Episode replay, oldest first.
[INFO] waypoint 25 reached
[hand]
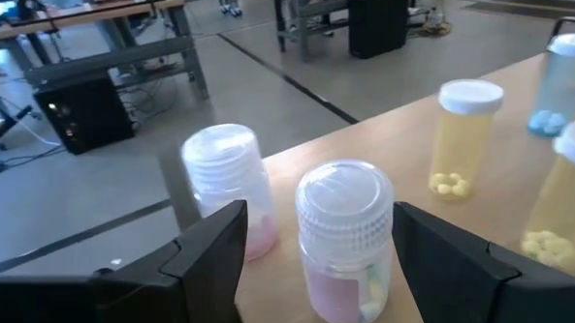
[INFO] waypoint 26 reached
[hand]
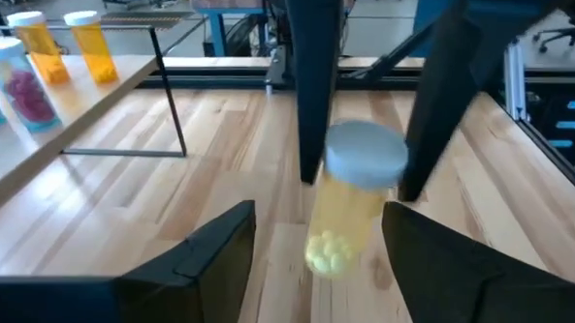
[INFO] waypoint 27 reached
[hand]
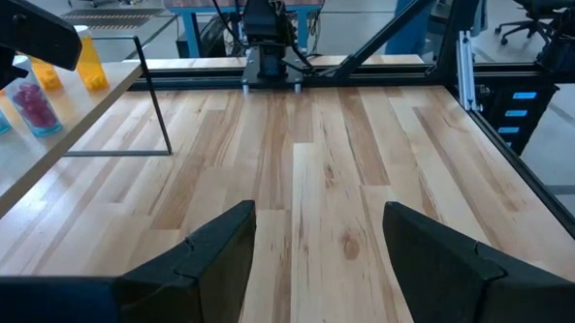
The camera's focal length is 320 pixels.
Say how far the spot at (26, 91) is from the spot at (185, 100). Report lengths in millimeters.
391 millimetres.
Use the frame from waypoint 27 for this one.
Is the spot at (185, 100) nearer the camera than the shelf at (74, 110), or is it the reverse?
The shelf at (74, 110).
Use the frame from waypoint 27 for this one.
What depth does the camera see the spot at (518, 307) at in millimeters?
51 millimetres.
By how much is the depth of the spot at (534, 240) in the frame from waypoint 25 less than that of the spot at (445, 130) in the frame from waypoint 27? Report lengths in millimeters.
387 millimetres.
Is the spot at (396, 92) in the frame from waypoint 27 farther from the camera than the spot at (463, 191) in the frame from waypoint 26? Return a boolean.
True
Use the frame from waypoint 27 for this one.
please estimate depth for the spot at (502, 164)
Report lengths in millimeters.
445 millimetres.
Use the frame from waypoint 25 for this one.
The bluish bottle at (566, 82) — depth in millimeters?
189 millimetres.
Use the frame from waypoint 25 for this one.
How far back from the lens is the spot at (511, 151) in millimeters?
199 millimetres.
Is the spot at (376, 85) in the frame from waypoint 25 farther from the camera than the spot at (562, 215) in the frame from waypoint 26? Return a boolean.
True
